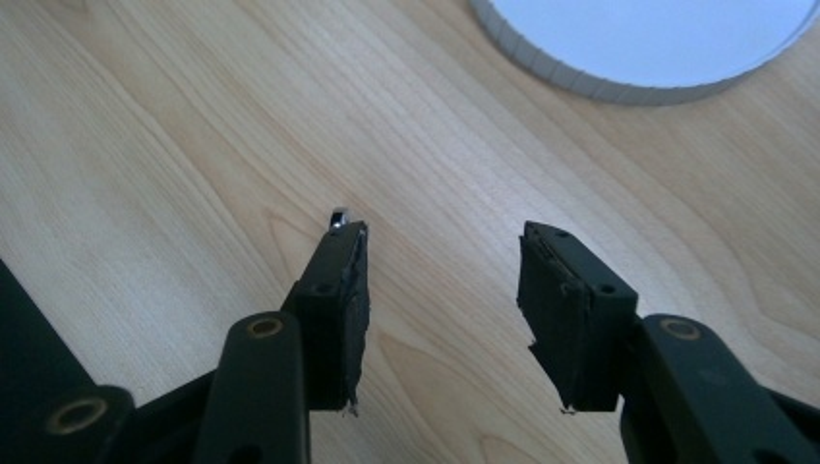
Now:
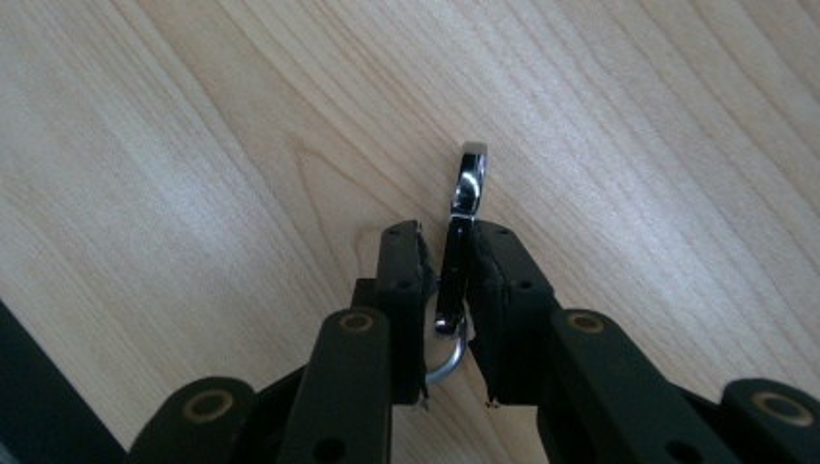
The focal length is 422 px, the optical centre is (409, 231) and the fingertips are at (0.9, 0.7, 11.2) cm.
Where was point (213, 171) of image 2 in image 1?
[216, 235]
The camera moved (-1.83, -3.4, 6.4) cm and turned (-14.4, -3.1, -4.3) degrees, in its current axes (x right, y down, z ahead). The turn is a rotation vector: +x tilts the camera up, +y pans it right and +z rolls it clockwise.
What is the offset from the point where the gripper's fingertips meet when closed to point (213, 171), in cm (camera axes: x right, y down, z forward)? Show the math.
In image 1: (216, 235)
Lens distortion: small
With the camera's turn undone = (216, 235) rotated by (14.4, 3.1, 4.3) degrees = (241, 114)
Disparity in y = 114 - 171 = -57 px
Pixels from centre = 114 - 231 = -117 px
Depth = (focal length · move down - pixels from centre · move ahead) / disparity = (422 · (-3.4) - (-117) · 6.4) / (-57) = (-1434.8 - (-748.8)) / (-57) = -686 / (-57) = 12.0 cm
Right of the camera = (x - centre x) · depth / focal length = (213 - 409) · 12.0 / 422 = -5.6 cm
Down from the camera = (y - centre y) · depth / focal length = (171 - 231) · 12.0 / 422 = -1.7 cm
From the fingertips = (right, down, depth) - fingertips = (-5.6, -1.7, 12.0) - (0.9, 0.7, 11.2) = (-6.5, -2.4, 0.8) cm
Between the fingers? no
